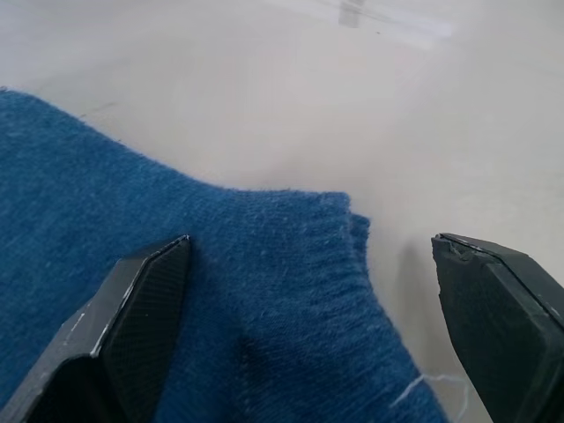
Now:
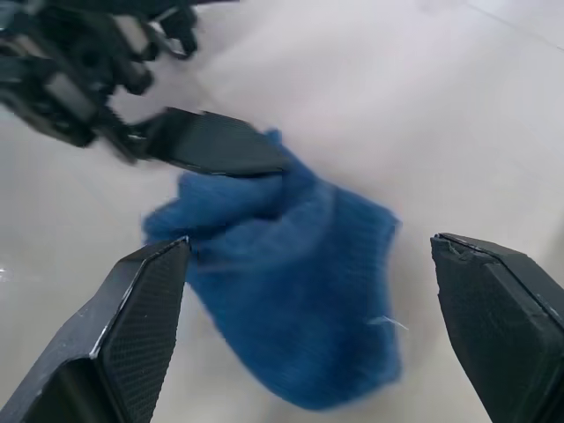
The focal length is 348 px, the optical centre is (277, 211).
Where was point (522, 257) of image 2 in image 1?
on the gripper
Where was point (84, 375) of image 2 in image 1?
on the gripper
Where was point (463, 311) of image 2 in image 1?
on the gripper
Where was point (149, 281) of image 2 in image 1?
on the gripper
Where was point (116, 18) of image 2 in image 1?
out of view
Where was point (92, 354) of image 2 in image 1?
on the gripper
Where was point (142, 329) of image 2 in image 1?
on the gripper
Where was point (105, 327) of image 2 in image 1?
on the gripper
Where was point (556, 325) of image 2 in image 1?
on the gripper
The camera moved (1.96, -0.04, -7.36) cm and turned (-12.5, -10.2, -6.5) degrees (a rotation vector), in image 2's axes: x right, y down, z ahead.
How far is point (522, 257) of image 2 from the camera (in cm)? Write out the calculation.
Same point in image 1: it moves with the camera, so can't triangulate
Estimated depth ~ 7.4 cm
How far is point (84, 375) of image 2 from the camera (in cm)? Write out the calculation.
Same point in image 1: it moves with the camera, so can't triangulate
Estimated depth ~ 5.6 cm
